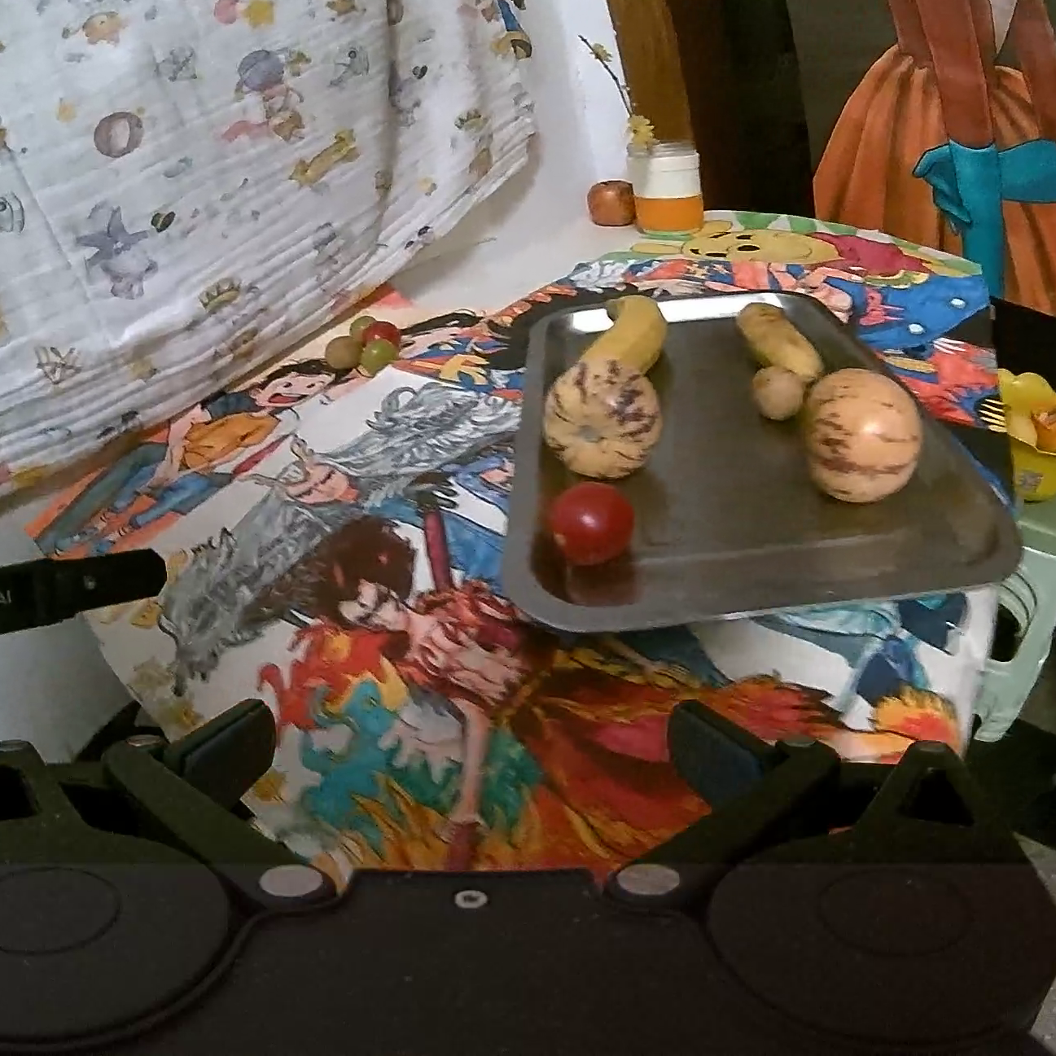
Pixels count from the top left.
From this photo, how wide is the red tomato, in millimeters? Approx. 30 mm
Hey, which is nearer the camera, the steel tray or the small brown fruit seen at 777,392? The steel tray
What's the spatial distance between the orange fruit seen at 611,203 and the small brown fruit seen at 777,392, in millimeters? Approx. 496 mm
What is the depth value of the patterned white sheet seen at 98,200, in millimeters? Approx. 294 mm
